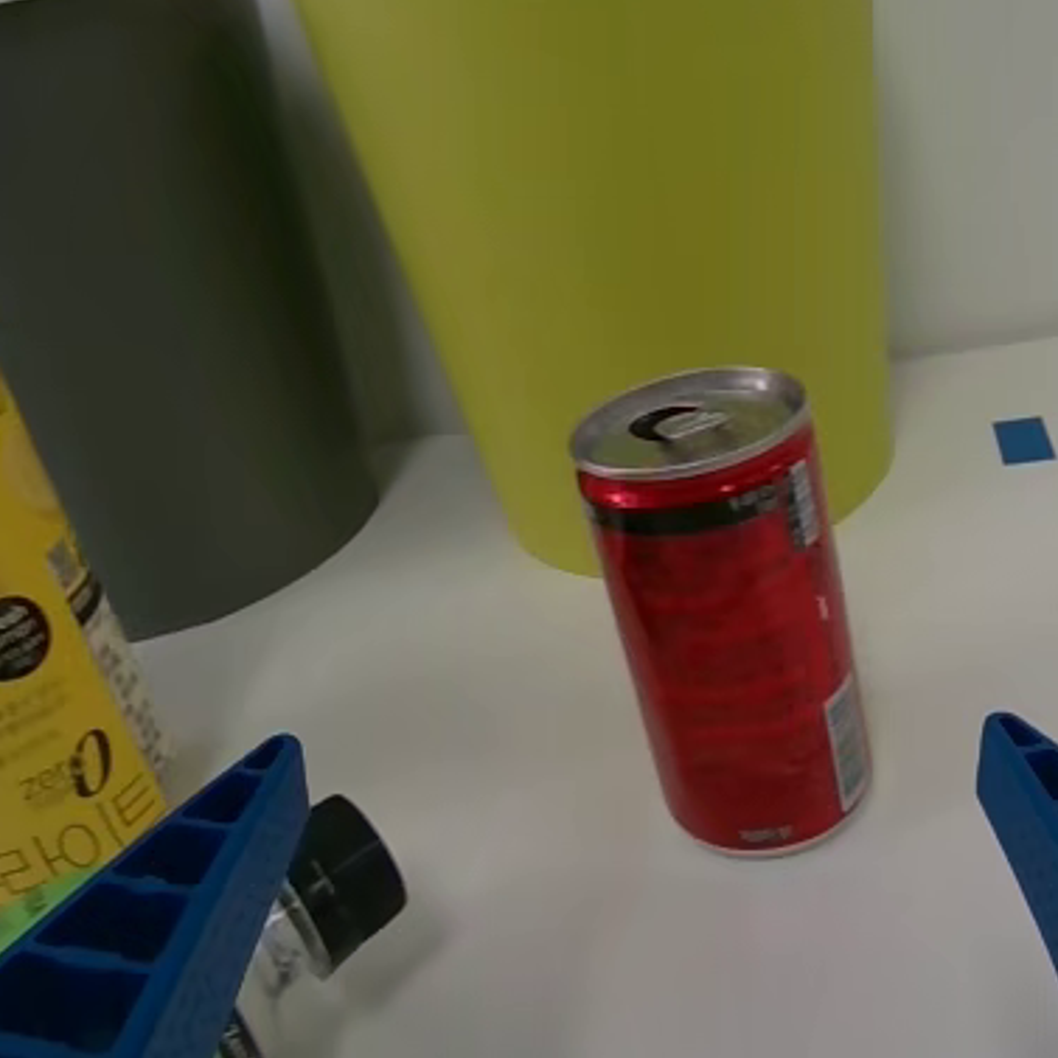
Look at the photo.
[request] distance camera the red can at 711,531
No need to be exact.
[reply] 22 centimetres.
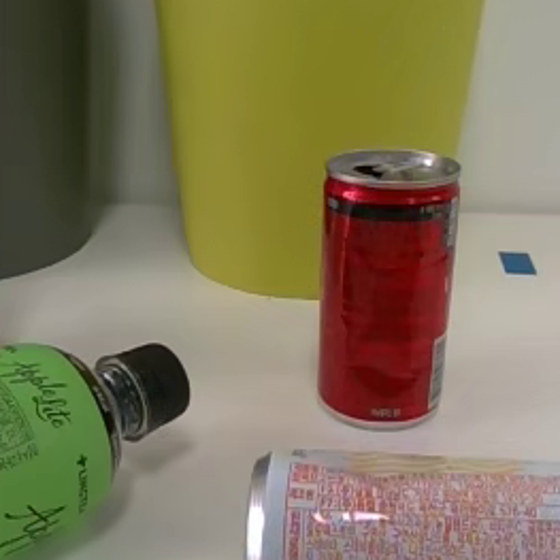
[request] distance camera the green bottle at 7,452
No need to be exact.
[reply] 24 centimetres.
